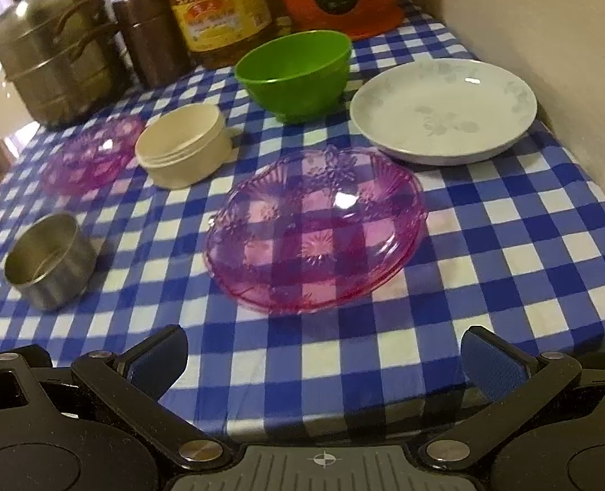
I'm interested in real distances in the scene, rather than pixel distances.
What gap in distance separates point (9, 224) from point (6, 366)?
0.631 m

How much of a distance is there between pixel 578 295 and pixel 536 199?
10.7 centimetres

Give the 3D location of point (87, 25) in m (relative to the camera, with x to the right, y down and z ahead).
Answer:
(-0.409, -0.405, 0.635)

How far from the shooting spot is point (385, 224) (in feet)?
1.188

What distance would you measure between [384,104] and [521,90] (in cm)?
16.2

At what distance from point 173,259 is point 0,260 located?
1.049 feet

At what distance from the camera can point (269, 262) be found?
0.369m

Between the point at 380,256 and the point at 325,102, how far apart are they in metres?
0.235

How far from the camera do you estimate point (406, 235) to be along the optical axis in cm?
31.6

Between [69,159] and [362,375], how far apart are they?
2.003ft

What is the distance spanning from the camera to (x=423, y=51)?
22.73 inches

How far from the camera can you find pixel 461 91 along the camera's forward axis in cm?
46.0

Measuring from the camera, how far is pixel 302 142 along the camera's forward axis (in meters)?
0.485

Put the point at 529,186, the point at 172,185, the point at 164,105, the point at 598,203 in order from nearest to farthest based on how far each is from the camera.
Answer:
the point at 598,203 → the point at 529,186 → the point at 172,185 → the point at 164,105

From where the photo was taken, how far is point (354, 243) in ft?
1.182

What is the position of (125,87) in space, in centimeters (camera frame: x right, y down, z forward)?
(-37.5, -32.7, 78.4)

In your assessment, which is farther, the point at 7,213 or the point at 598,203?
the point at 7,213

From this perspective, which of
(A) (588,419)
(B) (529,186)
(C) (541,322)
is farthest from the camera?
(B) (529,186)

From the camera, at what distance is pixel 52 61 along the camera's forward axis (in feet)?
2.072

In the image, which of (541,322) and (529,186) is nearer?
(541,322)

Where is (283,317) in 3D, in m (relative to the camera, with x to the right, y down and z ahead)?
(-0.015, 0.057, 0.327)

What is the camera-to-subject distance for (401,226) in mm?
340

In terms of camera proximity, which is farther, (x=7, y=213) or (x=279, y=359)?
(x=7, y=213)
